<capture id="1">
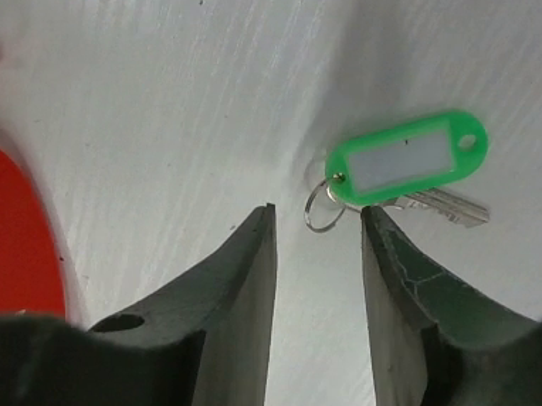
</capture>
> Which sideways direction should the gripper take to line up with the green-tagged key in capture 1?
right
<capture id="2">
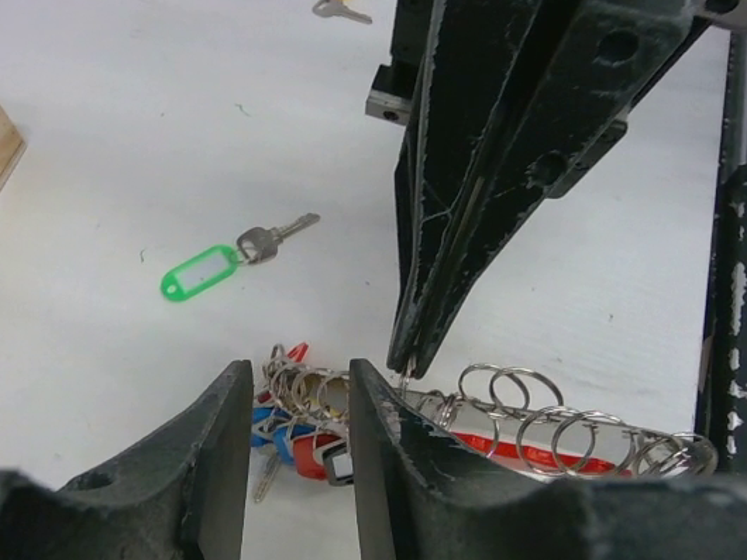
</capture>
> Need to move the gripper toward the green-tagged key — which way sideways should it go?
left
